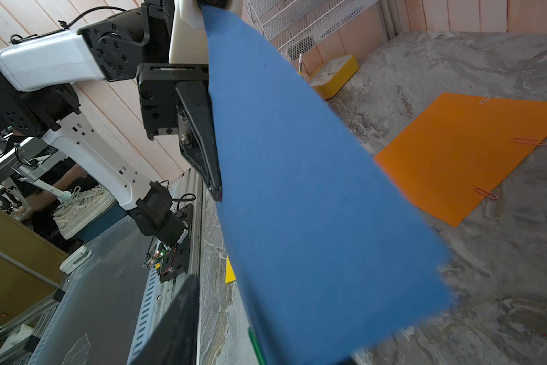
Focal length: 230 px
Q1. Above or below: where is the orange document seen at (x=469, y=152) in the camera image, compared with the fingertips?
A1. above

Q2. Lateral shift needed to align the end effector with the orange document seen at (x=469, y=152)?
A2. 12.3 inches right

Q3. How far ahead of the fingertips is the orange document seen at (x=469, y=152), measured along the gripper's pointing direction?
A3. 9.0 inches

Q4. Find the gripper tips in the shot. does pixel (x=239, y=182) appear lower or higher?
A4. higher

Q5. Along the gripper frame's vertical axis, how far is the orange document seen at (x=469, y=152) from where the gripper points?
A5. 2.0 inches down

